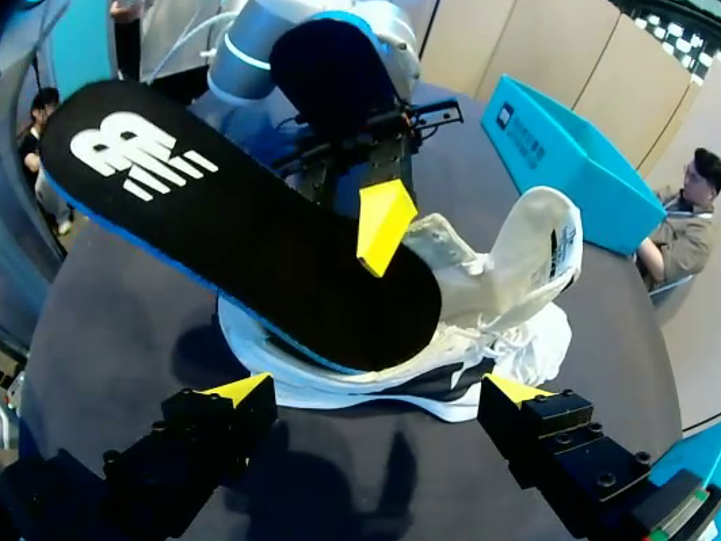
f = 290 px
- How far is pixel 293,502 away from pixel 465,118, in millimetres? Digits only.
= 736
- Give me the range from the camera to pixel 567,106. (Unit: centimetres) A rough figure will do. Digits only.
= 160
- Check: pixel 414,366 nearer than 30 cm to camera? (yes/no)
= yes
